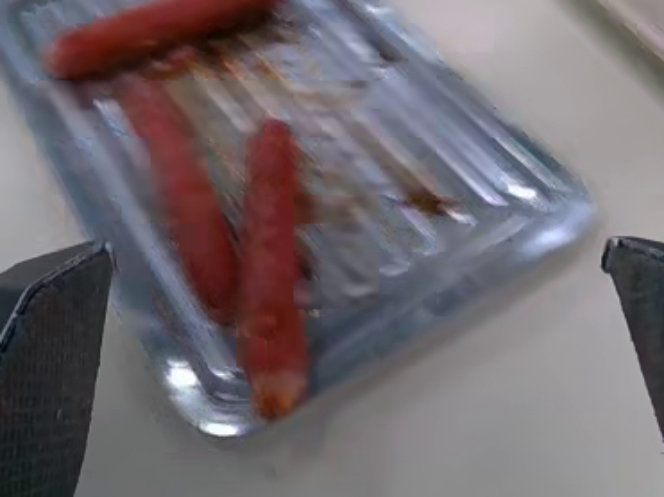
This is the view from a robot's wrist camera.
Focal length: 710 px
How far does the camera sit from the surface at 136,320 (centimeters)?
20.3 centimeters
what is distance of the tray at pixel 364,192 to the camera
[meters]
0.237 meters
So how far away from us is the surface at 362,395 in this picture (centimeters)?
19.5 centimeters
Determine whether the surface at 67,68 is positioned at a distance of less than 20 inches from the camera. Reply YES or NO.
YES
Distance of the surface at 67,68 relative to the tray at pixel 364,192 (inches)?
4.8 inches
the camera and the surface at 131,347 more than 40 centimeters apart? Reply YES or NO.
NO
